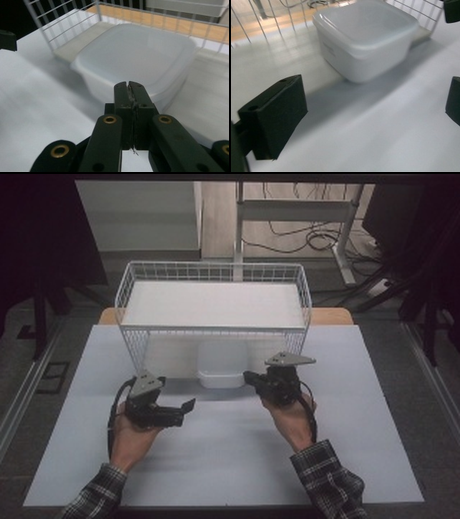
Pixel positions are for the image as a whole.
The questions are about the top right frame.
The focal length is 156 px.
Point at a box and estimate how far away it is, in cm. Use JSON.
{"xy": [365, 39], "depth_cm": 17.3}
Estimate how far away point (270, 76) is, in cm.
21.2
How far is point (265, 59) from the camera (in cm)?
23.3
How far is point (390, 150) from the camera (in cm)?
17.5
